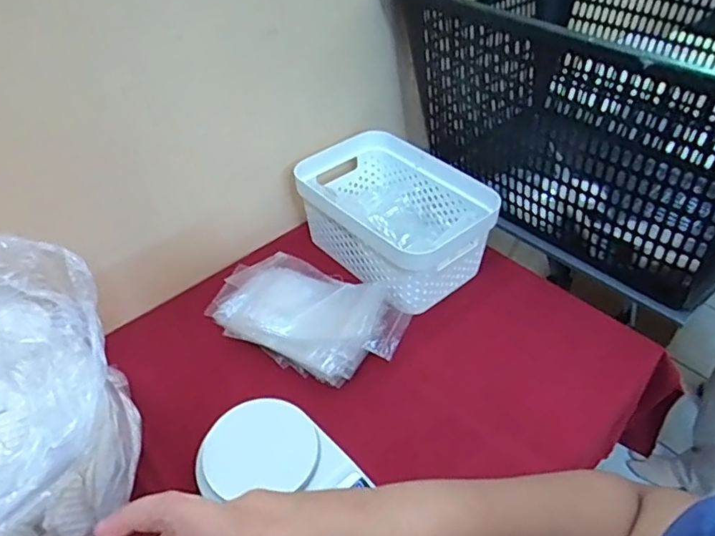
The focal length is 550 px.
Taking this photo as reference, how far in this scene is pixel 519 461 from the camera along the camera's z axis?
1.940 feet

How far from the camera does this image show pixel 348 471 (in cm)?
55.0

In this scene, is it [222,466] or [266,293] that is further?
[266,293]

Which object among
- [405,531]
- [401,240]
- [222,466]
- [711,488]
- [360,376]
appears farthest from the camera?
[711,488]

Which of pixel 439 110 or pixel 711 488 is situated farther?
pixel 711 488

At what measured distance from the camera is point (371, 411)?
0.62m

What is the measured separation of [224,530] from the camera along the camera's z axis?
244mm

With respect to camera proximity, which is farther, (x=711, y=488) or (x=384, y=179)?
(x=711, y=488)

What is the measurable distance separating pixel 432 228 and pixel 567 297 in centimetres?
21.3

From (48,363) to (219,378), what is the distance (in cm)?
27.1

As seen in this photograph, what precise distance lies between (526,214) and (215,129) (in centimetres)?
47.2

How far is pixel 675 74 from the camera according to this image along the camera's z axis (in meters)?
0.50

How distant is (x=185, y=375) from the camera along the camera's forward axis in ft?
2.14

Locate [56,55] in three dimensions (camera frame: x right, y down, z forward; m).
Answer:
(-0.420, -0.296, 0.767)

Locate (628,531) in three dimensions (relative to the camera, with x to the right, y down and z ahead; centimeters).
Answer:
(16.1, 15.7, 33.0)

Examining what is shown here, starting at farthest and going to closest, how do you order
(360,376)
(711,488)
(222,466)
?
(711,488) > (360,376) > (222,466)

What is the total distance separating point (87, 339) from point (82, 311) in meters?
0.02

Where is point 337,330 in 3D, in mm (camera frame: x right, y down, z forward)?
(-23, 73, 647)

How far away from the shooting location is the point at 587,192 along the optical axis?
670 millimetres

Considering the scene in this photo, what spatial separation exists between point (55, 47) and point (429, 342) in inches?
25.62

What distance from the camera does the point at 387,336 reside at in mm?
647

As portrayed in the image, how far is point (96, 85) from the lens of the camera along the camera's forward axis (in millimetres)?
795

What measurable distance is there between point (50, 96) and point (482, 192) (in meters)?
0.62
